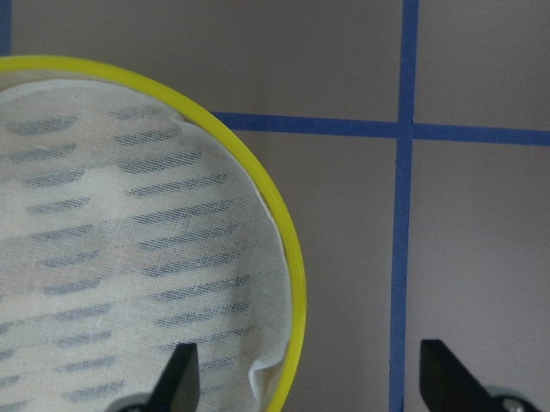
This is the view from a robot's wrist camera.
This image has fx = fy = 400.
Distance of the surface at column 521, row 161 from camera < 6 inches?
Nope
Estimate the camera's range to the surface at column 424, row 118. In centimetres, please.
About 24.4 centimetres
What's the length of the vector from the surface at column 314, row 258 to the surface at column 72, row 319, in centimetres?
About 13.6 centimetres
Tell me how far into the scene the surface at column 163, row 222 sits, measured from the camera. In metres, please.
About 0.208 metres
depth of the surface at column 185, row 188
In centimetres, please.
About 20.7 centimetres
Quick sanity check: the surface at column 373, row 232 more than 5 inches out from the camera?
Yep
